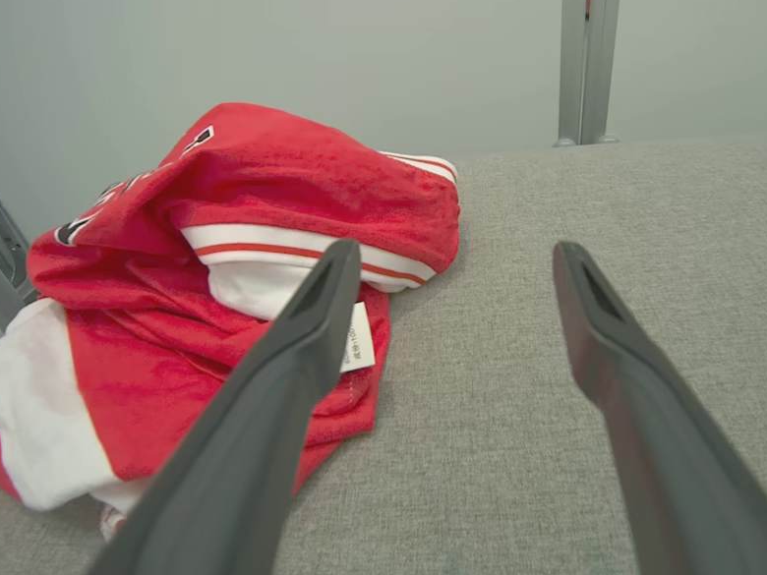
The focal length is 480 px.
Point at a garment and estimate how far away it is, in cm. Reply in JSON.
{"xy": [205, 284], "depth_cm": 22.6}
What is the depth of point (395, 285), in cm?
26.5
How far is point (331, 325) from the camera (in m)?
0.082
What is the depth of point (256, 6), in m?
0.653
